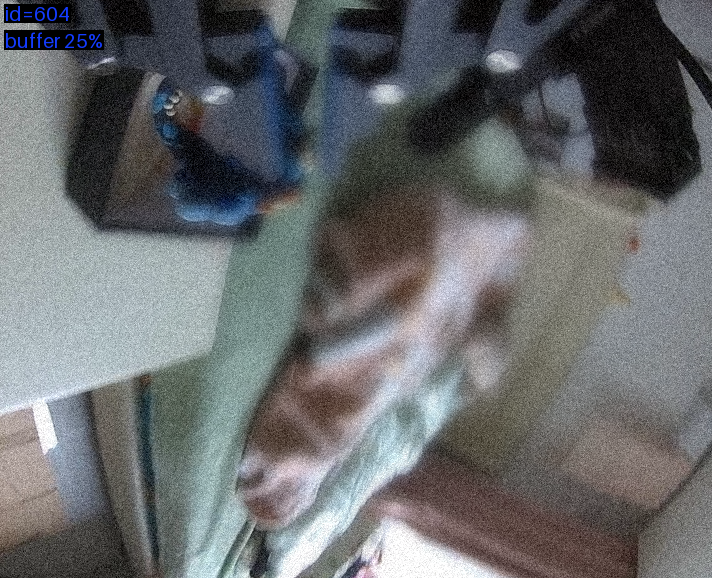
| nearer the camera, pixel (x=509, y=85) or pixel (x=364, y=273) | pixel (x=509, y=85) |
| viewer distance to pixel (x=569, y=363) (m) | 2.018 |
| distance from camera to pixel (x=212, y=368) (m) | 0.349 |
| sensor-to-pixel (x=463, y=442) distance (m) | 2.339 |
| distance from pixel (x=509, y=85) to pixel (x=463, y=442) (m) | 2.566 |
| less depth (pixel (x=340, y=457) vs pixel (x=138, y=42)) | pixel (x=138, y=42) |
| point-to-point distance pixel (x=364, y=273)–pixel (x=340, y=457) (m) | 0.316 |
